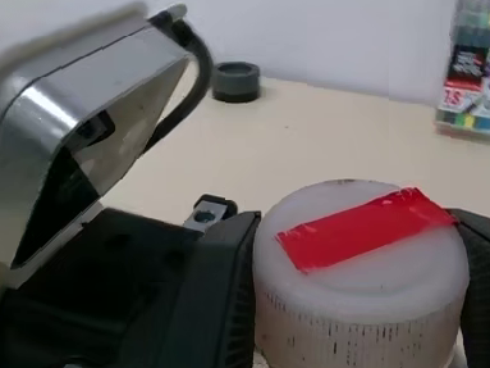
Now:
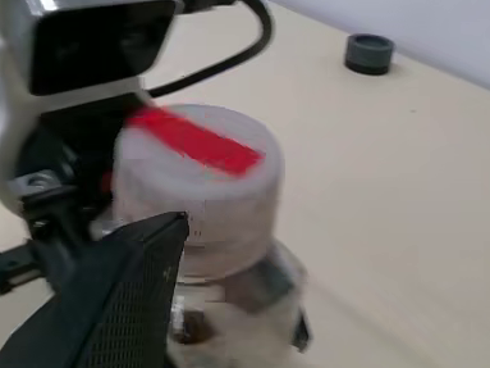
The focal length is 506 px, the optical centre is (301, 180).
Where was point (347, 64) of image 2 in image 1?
[217, 97]
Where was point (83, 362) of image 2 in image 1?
on the gripper
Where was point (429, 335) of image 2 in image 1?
hidden
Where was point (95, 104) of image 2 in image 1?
moved
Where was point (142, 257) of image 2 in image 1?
on the gripper
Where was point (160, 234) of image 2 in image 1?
on the gripper
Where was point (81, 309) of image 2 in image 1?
on the gripper
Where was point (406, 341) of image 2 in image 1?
out of view
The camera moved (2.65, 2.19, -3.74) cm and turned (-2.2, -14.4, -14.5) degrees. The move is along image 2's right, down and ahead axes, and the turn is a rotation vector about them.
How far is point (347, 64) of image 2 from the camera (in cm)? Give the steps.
Same point in image 1: (217, 97)
Lens distortion: small
With the camera's turn undone = (217, 97) rotated by (2.2, 14.4, 14.5) degrees = (370, 75)
Disparity in x = 370 − 347 = 23 px
Pixels from centre = 370 − 301 = 69 px
Depth = (focal length × move right − pixels from centre × move ahead) ÷ disparity = (506 × 2.65 − 69 × (-3.74)) ÷ 23 = (1340.9 − (-258.06)) ÷ 23 = 1598.96 ÷ 23 = 69.5 cm
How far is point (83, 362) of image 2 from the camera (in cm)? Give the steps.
Same point in image 1: it moves with the camera, so can't triangulate
Depth by eye ≈ 6.1 cm
